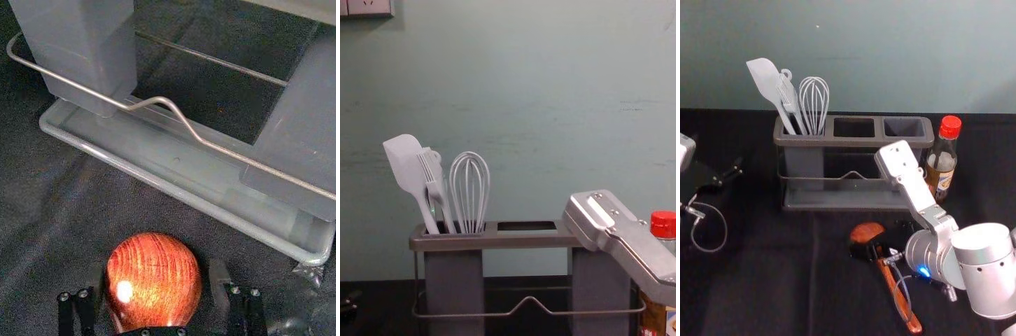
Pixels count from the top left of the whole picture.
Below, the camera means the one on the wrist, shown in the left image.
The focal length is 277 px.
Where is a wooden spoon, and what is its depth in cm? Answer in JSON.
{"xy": [156, 281], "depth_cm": 16.4}
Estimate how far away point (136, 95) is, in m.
0.269
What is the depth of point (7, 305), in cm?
18.3
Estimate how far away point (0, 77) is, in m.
0.281
